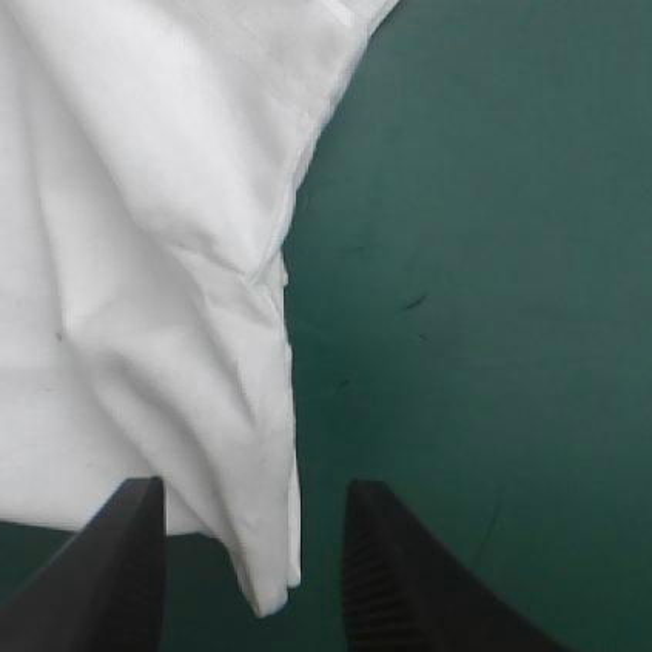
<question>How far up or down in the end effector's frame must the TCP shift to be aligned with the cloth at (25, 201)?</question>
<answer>2.9cm up</answer>
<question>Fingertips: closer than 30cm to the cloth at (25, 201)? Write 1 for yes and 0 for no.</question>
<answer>1</answer>
